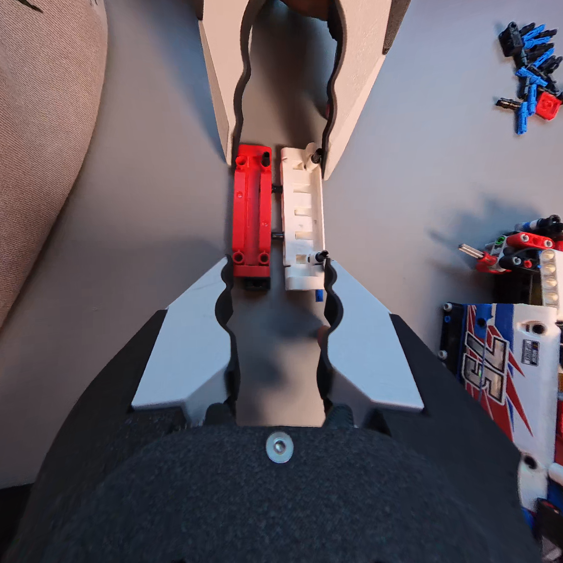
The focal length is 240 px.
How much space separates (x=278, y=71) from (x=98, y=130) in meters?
0.131

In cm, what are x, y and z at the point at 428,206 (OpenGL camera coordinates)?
(10.7, 5.5, -17.1)

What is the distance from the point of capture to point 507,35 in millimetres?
186

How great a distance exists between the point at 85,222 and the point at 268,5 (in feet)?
0.674

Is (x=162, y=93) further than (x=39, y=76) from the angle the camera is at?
Yes

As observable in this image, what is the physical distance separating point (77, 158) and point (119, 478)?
183 mm

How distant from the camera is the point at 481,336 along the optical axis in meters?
0.142

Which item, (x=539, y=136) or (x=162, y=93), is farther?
(x=539, y=136)

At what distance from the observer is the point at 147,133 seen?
6.25 inches

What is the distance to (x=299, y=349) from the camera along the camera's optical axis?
15.3 centimetres

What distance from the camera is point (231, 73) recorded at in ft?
0.399

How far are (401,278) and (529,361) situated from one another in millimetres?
75

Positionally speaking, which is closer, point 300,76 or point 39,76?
point 39,76

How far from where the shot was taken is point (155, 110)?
0.528 feet

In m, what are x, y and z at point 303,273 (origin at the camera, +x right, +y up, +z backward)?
(0.014, 0.005, -0.152)

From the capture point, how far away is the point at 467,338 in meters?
0.151

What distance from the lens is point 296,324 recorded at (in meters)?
0.155
